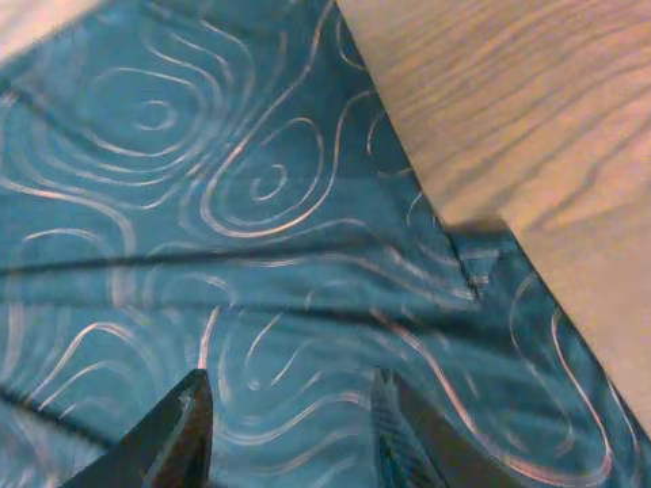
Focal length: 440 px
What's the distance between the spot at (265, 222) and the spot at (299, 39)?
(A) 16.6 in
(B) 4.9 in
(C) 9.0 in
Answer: B
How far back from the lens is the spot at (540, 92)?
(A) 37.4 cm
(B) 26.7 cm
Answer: B
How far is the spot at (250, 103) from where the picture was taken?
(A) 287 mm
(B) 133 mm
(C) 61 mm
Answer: A
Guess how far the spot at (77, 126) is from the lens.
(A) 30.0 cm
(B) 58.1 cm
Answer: A
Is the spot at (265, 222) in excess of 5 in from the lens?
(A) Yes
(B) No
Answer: A
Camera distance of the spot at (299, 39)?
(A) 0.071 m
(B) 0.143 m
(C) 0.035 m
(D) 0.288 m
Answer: D
